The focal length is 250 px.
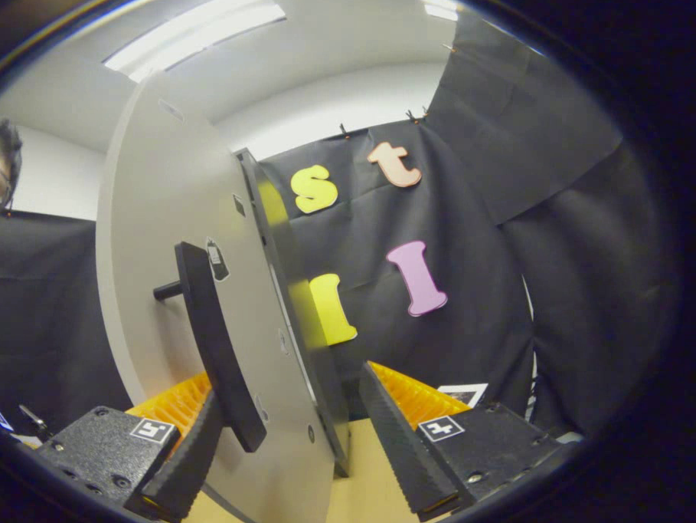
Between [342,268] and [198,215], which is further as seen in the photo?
[342,268]

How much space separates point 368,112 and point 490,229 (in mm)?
950

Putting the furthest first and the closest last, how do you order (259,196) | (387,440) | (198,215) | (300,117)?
(300,117), (259,196), (198,215), (387,440)

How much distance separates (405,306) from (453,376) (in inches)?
16.17

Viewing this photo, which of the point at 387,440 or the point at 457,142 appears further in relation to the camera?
the point at 457,142

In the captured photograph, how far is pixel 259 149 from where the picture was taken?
45.35 inches

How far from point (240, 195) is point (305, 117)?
1.123 m

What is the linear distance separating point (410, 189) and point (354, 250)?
0.411 metres

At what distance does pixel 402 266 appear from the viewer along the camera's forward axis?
0.934 meters

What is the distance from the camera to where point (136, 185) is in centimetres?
11.3

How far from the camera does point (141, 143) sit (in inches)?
4.81

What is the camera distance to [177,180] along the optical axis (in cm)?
17.6

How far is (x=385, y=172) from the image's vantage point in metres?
1.054

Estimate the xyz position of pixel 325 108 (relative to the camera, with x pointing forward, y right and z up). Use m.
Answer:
(1.183, -0.073, 1.026)

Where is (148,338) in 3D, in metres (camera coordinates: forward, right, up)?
(0.088, -0.100, -0.045)

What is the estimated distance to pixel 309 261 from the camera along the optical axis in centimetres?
99.0

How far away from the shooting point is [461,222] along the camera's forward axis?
99.8 centimetres
